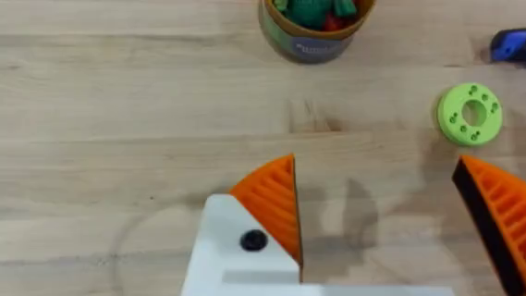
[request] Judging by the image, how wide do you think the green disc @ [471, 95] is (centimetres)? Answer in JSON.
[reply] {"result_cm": 9}
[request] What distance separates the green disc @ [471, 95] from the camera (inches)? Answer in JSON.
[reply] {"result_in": 18}
